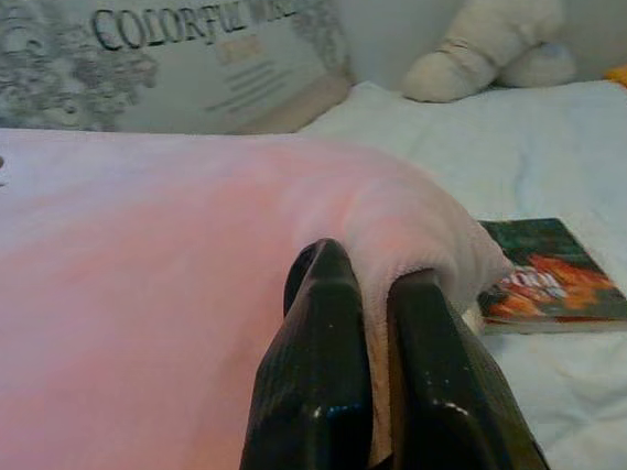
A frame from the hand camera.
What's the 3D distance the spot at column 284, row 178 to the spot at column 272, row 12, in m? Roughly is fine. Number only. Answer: 1.08
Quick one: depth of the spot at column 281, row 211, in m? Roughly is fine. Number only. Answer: 0.14
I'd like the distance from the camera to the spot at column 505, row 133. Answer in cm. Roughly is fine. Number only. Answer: 87
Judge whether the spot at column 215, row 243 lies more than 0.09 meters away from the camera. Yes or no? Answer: yes
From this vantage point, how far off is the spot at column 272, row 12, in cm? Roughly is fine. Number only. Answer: 108
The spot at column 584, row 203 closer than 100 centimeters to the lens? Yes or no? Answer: yes
